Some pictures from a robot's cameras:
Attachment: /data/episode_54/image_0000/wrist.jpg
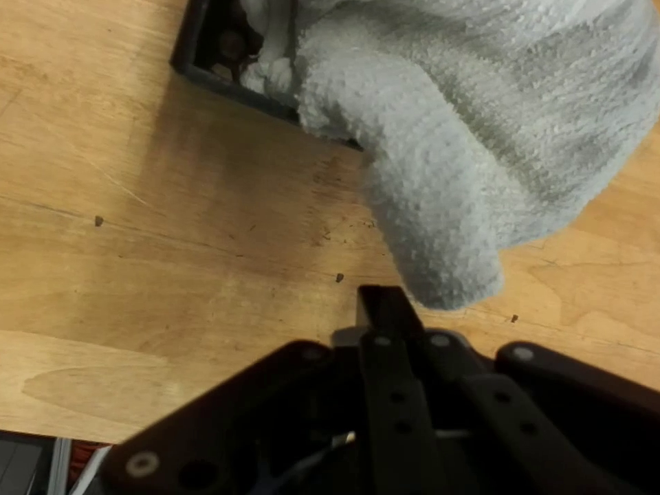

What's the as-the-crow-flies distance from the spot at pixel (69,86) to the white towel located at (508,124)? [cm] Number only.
22
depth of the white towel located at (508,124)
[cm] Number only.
18
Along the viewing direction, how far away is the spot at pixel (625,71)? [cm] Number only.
17
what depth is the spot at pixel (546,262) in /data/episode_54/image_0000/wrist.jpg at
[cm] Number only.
37
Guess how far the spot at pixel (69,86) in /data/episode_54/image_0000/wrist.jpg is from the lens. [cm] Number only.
26
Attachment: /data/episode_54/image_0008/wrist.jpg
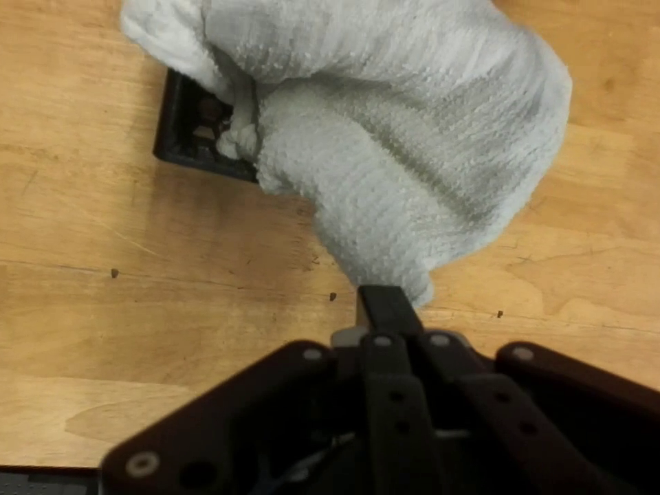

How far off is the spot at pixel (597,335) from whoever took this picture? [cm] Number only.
44
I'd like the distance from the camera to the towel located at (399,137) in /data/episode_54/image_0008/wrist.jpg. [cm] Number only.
22
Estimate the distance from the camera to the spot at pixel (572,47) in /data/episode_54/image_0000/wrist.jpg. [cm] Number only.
17
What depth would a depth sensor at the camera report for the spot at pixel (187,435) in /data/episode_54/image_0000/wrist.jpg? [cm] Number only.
8
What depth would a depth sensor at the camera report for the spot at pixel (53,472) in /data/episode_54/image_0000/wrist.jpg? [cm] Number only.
105
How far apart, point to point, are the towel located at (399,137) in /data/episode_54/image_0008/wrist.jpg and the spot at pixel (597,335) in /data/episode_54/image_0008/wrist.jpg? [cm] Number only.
32
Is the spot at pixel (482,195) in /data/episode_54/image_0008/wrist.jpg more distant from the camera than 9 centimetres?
Yep.
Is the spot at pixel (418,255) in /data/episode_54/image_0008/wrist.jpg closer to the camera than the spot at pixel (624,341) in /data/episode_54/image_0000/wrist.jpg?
Yep.
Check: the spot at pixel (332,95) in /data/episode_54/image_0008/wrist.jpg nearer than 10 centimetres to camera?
Nope.
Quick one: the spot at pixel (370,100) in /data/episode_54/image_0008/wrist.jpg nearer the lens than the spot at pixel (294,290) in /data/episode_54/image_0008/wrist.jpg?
Yep.
